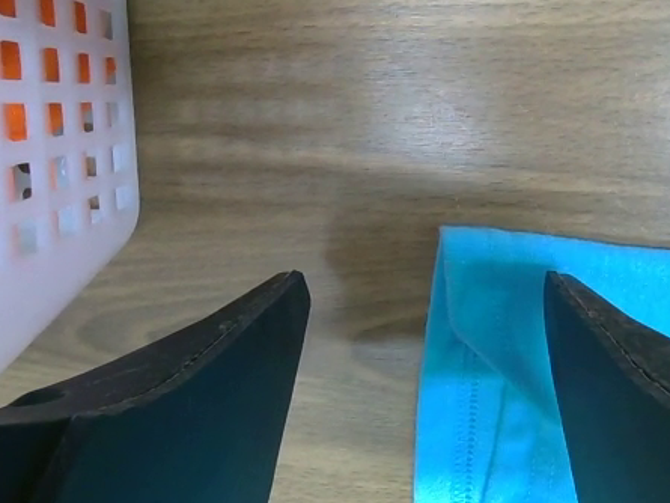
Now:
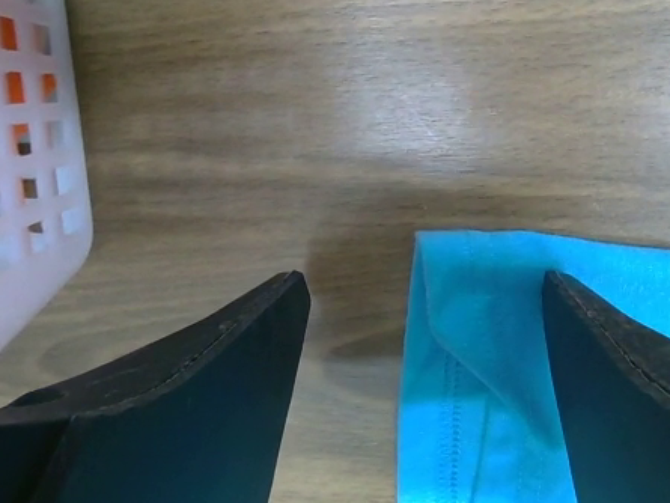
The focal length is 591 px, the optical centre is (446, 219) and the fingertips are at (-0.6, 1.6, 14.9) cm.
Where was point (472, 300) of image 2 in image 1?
[489, 295]
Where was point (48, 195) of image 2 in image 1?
[106, 171]
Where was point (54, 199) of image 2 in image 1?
[111, 175]
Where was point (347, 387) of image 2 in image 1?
[372, 369]
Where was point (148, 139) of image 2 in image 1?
[195, 123]
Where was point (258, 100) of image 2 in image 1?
[301, 90]
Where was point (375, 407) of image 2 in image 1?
[398, 389]
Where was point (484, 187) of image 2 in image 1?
[513, 181]
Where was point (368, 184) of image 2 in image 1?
[402, 174]
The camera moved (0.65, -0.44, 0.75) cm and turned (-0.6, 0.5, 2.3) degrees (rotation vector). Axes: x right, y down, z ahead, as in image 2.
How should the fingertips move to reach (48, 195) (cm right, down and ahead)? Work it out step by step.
Match in image 1: (106, 171)
Lens distortion: small
With the camera's turn undone = (106, 171) rotated by (0.6, -0.5, -2.3) degrees = (97, 178)
Disparity in x = 97 - 48 = 49 px
Pixels from centre = 97 - 446 = -349 px
Depth = (focal length × move right - pixels from centre × move ahead) / disparity = (591 × 0.65 - (-349) × 0.75) / 49 = (384.15 - (-261.75)) / 49 = 645.9 / 49 = 13.2 cm
Right of the camera = (x - centre x) × depth / focal length = (48 - 446) × 13.2 / 591 = -8.9 cm
Down from the camera = (y - centre y) × depth / focal length = (195 - 219) × 13.2 / 591 = -0.5 cm
From the fingertips = (right, down, depth) - fingertips = (-8.9, -0.5, 13.2) - (-0.6, 1.6, 14.9) = (-8.3, -2.1, -1.7) cm
Between the fingers? no
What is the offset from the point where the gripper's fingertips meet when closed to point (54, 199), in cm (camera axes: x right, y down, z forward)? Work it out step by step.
Match in image 1: (111, 175)
Lens distortion: small
With the camera's turn undone = (111, 175) rotated by (0.6, -0.5, -2.3) degrees = (102, 182)
Disparity in x = 102 - 54 = 48 px
Pixels from centre = 102 - 446 = -344 px
Depth = (focal length × move right - pixels from centre × move ahead) / disparity = (591 × 0.65 - (-344) × 0.75) / 48 = (384.15 - (-258)) / 48 = 642.15 / 48 = 13.4 cm
Right of the camera = (x - centre x) × depth / focal length = (54 - 446) × 13.4 / 591 = -8.9 cm
Down from the camera = (y - centre y) × depth / focal length = (199 - 219) × 13.4 / 591 = -0.5 cm
From the fingertips = (right, down, depth) - fingertips = (-8.9, -0.5, 13.4) - (-0.6, 1.6, 14.9) = (-8.3, -2.1, -1.5) cm
Between the fingers? no
